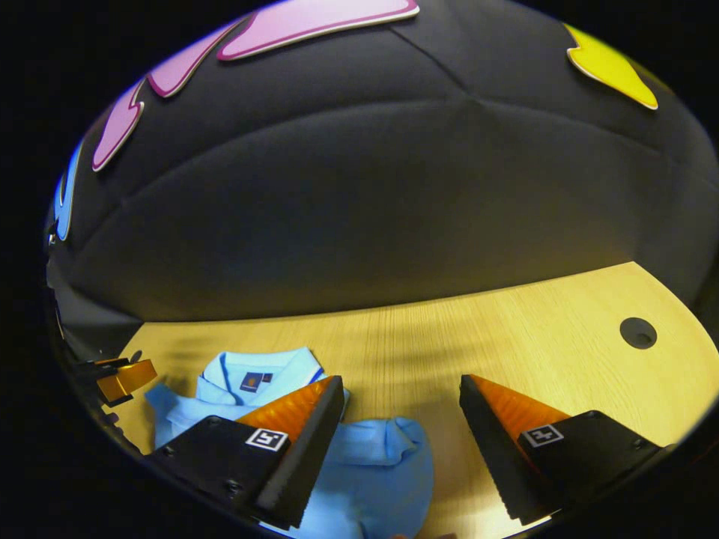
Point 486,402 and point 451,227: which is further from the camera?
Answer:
Probably point 451,227.
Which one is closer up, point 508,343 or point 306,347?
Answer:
Point 508,343.
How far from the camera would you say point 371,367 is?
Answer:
Estimated at 209mm.
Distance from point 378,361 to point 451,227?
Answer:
Approximately 157mm.
